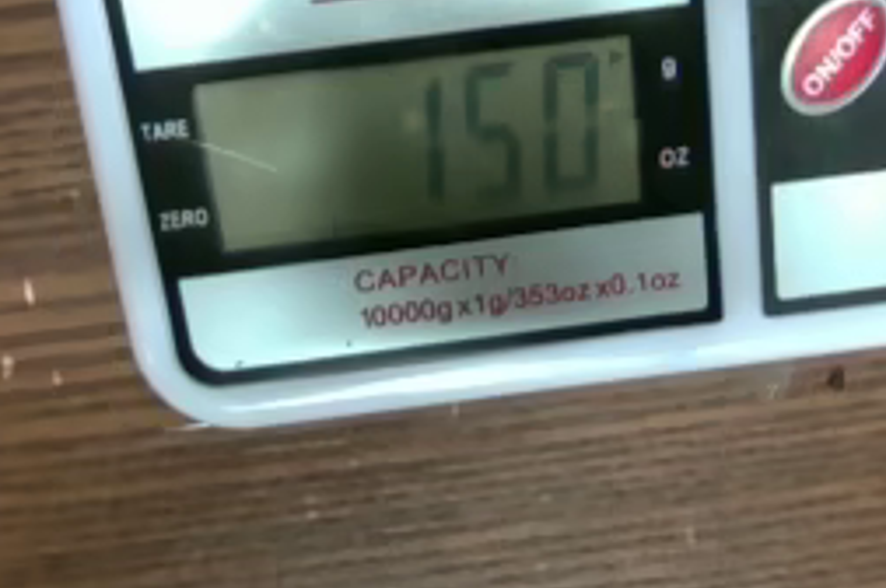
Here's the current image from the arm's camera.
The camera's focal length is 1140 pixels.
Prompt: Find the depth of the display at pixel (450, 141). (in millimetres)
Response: 135 millimetres

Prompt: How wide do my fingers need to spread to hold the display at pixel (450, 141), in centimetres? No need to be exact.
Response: 2 centimetres

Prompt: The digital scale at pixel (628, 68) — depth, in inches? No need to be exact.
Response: 5 inches

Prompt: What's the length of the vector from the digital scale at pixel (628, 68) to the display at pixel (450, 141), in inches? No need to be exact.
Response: 1 inch

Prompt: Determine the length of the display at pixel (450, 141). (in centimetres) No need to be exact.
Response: 5 centimetres

